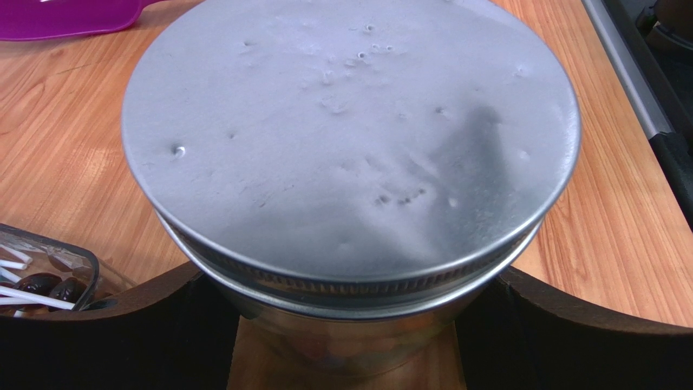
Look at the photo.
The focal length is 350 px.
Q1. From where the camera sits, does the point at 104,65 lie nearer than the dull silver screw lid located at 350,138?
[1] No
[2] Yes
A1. 1

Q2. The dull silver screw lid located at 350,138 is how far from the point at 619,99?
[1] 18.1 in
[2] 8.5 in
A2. 2

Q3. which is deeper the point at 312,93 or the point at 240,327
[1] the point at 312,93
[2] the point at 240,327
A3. 2

